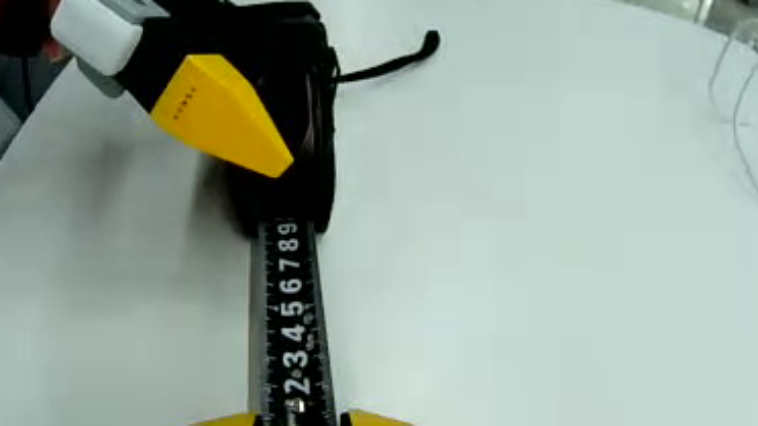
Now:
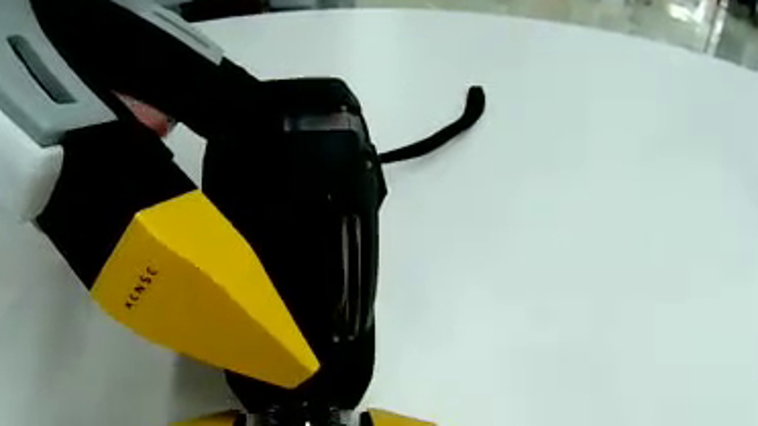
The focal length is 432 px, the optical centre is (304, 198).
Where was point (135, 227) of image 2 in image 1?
[186, 63]
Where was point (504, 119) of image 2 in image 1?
[459, 58]
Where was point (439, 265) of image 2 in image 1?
[397, 158]
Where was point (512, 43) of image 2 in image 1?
[475, 1]
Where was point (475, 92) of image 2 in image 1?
[432, 35]
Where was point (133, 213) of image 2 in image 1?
[185, 56]
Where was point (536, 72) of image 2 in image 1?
[494, 23]
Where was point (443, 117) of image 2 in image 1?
[400, 52]
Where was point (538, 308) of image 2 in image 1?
[480, 190]
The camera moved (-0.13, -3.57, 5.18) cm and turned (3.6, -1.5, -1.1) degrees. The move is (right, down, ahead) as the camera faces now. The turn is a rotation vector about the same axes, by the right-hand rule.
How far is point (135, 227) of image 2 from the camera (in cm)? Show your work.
Match in image 1: (186, 63)
Lens distortion: too large to triangulate
Depth by eye ≈ 7.4 cm
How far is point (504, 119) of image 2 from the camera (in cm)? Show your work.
Match in image 1: (459, 58)
Lens distortion: too large to triangulate
Depth by eye ≈ 26.6 cm
